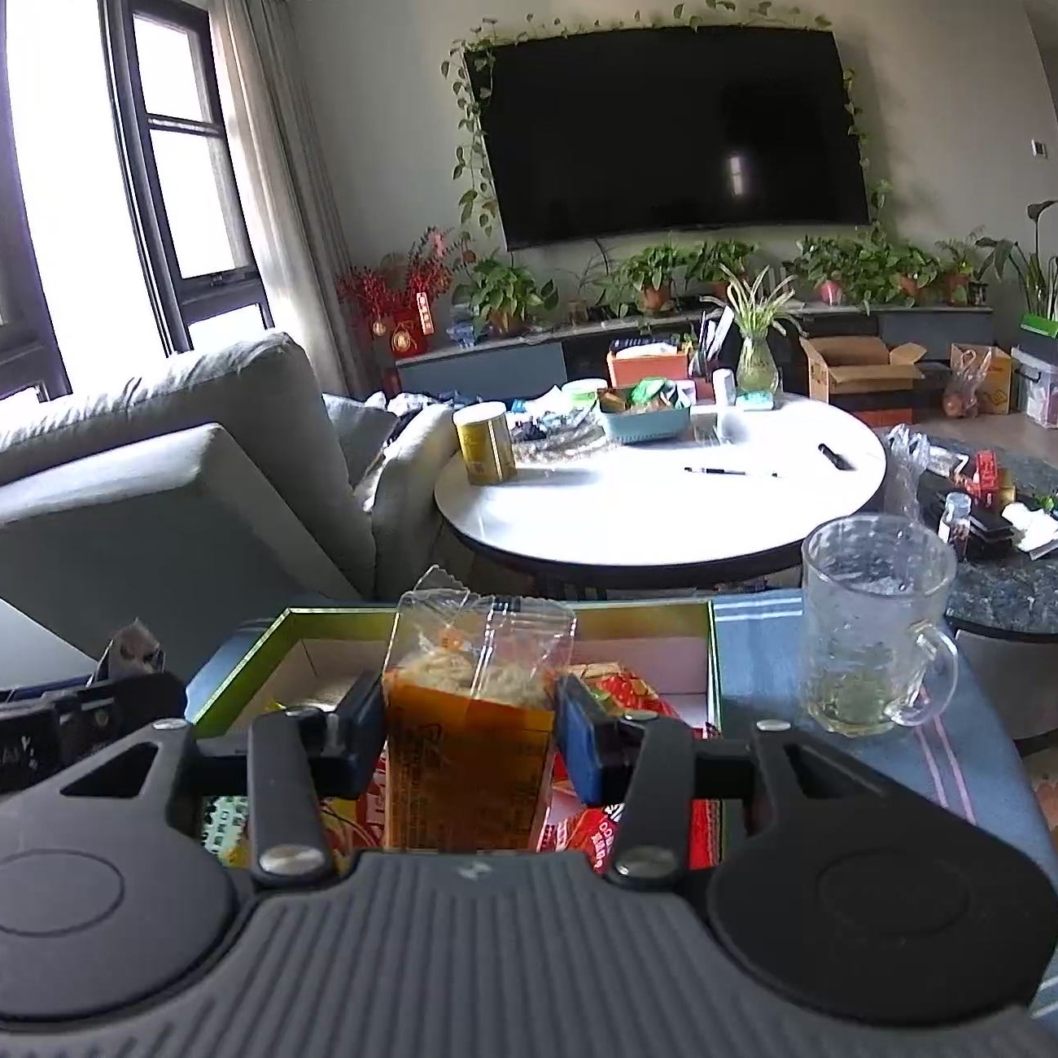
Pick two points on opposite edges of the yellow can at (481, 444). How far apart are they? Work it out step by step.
Actual size ≈ 7.5 cm
Edges: (460, 449), (510, 439)
Apparent size = √((510 - 460)² + (449 - 439)²) = 51 px
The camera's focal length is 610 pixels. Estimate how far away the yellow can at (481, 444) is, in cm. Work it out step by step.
Depth = focal length × actual size / apparent size = 610 × 7.5 / 51 = 89.7 cm
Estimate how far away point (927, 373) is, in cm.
157.7
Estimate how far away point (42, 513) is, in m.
0.492
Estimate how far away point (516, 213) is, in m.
1.989
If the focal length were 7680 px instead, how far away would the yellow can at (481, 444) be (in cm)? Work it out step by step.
Depth = focal length × actual size / apparent size = 7680 × 7.5 / 51 = 1129.4 cm
